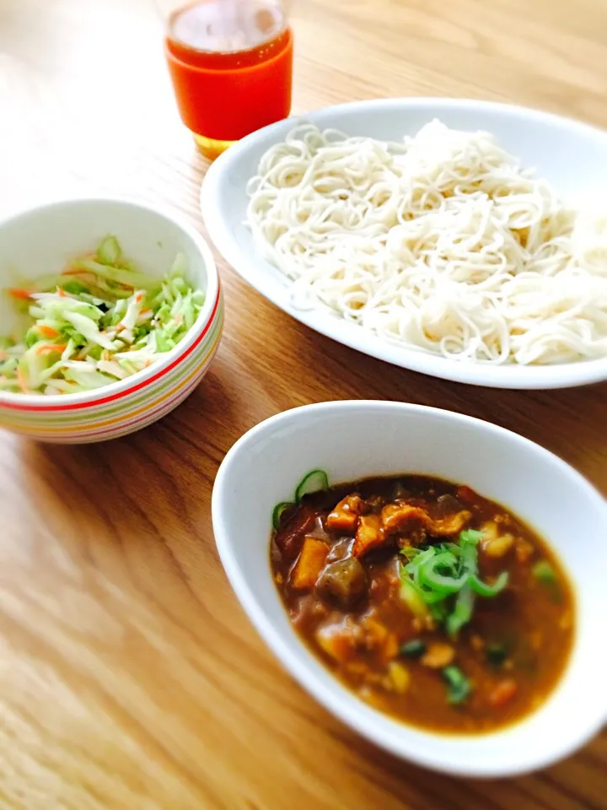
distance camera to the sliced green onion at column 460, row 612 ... 38.5 centimeters
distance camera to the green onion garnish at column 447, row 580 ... 39.0 centimeters
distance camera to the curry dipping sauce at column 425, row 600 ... 38.9 centimeters
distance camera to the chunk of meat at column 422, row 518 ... 41.4 centimeters
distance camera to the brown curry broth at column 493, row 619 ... 38.7 centimeters
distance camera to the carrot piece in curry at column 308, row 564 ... 40.6 centimeters
